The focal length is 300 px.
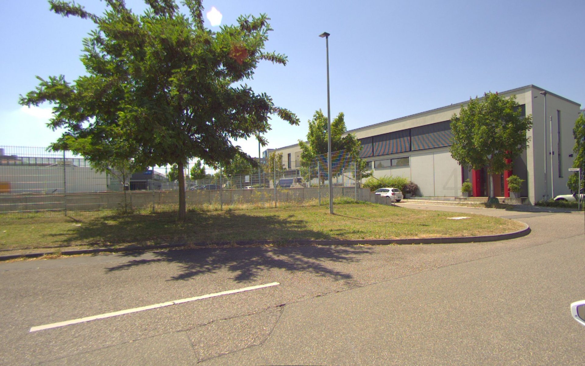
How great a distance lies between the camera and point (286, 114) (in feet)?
30.1

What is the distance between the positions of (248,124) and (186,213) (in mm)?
3560

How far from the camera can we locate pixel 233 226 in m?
8.74

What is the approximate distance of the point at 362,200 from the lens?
16.1 meters

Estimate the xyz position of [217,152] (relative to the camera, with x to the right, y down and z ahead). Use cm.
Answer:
(-267, -109, 1034)

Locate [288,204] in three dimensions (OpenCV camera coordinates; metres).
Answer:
(-0.27, 0.85, 13.58)

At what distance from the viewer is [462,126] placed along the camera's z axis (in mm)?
24088

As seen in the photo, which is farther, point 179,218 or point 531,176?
point 531,176

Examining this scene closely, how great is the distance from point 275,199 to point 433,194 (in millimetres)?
23850

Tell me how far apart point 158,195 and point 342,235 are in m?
7.97

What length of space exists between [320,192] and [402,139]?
23.1 metres

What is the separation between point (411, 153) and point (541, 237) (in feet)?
88.9

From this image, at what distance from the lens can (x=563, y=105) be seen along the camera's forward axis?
2989 cm

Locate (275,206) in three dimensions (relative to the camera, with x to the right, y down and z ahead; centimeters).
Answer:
(-85, 87, 1314)

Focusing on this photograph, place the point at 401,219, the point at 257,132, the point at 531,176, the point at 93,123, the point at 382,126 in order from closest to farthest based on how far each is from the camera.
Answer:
the point at 93,123 → the point at 401,219 → the point at 257,132 → the point at 531,176 → the point at 382,126

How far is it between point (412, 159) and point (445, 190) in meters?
5.14

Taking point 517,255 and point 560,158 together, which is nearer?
point 517,255

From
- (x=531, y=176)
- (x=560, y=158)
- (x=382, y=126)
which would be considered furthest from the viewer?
(x=382, y=126)

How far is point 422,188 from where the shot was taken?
3355 cm

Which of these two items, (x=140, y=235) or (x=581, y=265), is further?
(x=140, y=235)

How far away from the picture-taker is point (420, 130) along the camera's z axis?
111 feet

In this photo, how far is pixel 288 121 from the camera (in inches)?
399

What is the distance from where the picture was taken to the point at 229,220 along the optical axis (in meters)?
9.51
